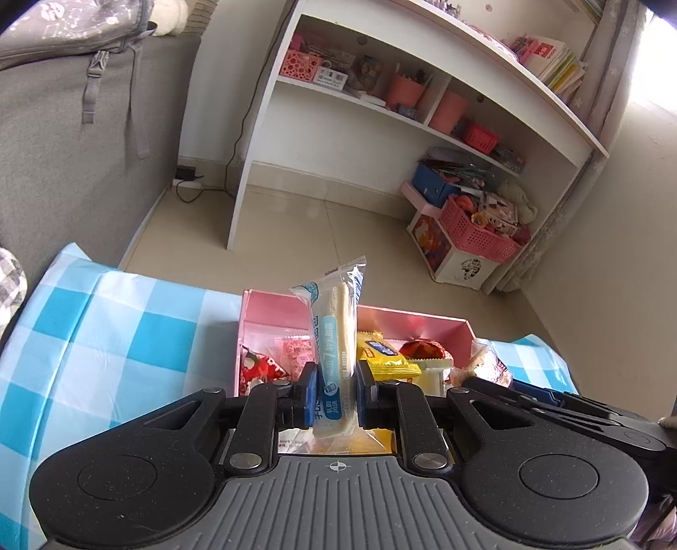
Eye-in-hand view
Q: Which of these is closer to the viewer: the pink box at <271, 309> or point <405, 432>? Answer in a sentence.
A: Comparing the pink box at <271, 309> with point <405, 432>, the nearer to the camera is point <405, 432>.
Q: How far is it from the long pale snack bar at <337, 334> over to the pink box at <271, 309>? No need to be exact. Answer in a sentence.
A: The distance from the long pale snack bar at <337, 334> to the pink box at <271, 309> is 158 mm.
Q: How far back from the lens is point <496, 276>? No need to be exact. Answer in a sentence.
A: Point <496, 276> sits 1103 mm from the camera.
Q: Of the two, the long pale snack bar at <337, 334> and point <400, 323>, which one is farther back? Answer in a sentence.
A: Ranking the long pale snack bar at <337, 334> and point <400, 323> by depth, the farther comes out as point <400, 323>.
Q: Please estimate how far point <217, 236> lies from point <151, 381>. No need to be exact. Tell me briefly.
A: Straight-line distance, point <217, 236> to point <151, 381>: 689 mm.
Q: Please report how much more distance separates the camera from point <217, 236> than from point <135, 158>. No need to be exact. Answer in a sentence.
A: Behind point <135, 158>, at a greater camera distance, sits point <217, 236>, by 328 mm.
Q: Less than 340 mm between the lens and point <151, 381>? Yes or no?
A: yes
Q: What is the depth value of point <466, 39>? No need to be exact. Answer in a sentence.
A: The distance from the camera to point <466, 39> is 479 mm.
